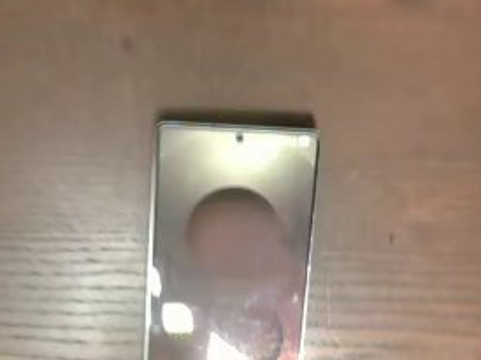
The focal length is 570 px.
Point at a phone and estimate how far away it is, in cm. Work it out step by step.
Location: (232, 169)
Opposite edges: (148, 280), (306, 289)
Size in pixels = sqrt((306 - 148)**2 + (289 - 280)**2) = 158 px
True size ~ 7.7 cm
Depth = focal length * true size / size in pixels = 570 * 7.7 / 158 = 27.8 cm
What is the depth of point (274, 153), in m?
0.27
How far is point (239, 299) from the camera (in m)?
0.28
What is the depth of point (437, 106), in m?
0.28
